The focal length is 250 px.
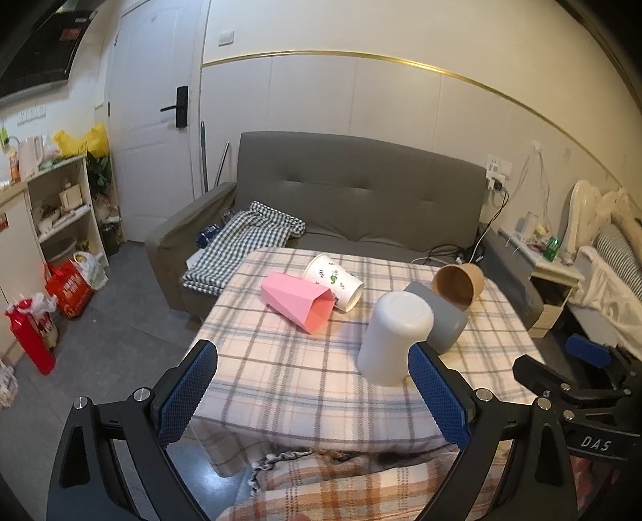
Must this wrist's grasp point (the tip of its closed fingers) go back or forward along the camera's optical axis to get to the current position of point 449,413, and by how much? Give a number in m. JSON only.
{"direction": "back", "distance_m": 0.064}

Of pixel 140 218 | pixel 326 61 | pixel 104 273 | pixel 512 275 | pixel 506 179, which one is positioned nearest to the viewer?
pixel 512 275

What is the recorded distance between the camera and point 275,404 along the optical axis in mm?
243

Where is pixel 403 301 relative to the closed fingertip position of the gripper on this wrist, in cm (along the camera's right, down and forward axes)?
(9.9, -0.6, 12.1)

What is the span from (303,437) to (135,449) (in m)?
0.214

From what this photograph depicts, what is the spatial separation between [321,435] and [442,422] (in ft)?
0.619

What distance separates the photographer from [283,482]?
0.162 m

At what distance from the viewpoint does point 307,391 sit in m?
0.262

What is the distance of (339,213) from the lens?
104.3 centimetres

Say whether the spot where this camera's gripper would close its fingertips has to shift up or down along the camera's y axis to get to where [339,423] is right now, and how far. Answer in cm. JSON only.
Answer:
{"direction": "down", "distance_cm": 12.4}

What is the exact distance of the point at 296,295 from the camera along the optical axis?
32.4 cm

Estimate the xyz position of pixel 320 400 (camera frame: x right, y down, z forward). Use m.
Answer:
(0.010, 0.143, 0.252)

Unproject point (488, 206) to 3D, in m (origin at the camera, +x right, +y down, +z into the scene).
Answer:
(0.904, -0.345, 0.995)

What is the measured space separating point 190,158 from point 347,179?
0.896 m

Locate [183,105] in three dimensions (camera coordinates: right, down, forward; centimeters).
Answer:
(-69.4, -91.8, 97.7)

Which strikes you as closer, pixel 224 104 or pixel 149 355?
pixel 149 355

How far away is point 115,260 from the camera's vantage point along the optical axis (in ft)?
4.510

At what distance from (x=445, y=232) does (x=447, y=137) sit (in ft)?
1.505

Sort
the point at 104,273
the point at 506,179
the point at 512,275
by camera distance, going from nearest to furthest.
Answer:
1. the point at 512,275
2. the point at 506,179
3. the point at 104,273

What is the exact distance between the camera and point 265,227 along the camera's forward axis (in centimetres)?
96.0

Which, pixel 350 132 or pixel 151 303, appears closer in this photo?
pixel 350 132

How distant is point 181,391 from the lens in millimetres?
72

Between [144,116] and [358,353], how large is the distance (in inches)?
67.37

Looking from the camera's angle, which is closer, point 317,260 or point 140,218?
point 317,260

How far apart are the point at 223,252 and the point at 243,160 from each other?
0.490 meters

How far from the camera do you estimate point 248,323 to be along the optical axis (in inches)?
13.64

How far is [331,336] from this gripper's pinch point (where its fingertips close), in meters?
0.217
